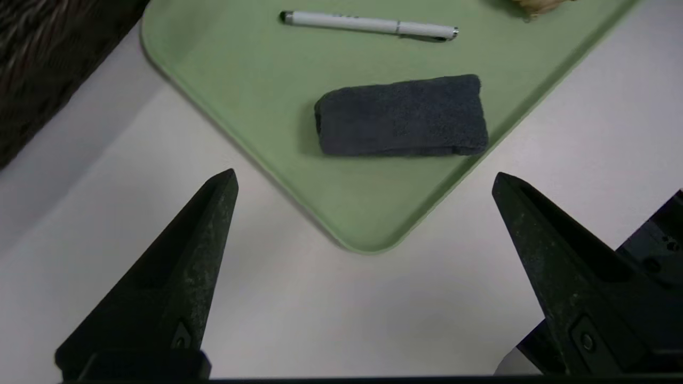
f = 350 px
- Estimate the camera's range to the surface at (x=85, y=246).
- 28.8 centimetres
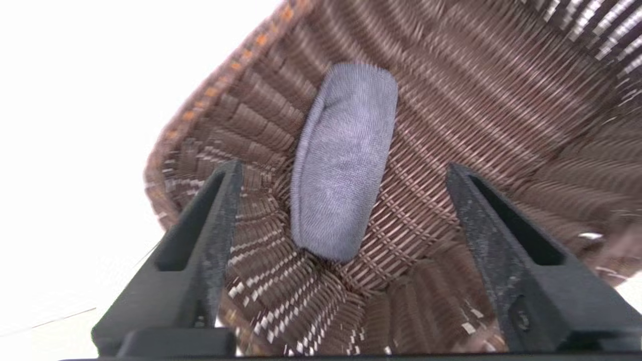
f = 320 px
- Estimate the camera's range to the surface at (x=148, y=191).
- 19.7 centimetres
